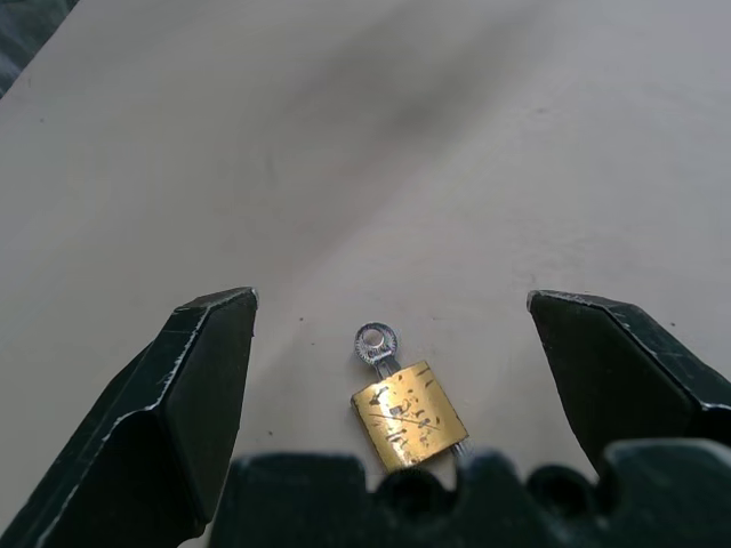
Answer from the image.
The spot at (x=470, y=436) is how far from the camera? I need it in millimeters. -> 115 mm
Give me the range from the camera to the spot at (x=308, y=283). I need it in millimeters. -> 137 mm
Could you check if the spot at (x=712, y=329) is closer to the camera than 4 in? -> no
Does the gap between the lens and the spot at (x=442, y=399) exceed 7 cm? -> yes
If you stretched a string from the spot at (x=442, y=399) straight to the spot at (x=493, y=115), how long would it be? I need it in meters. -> 0.114 m
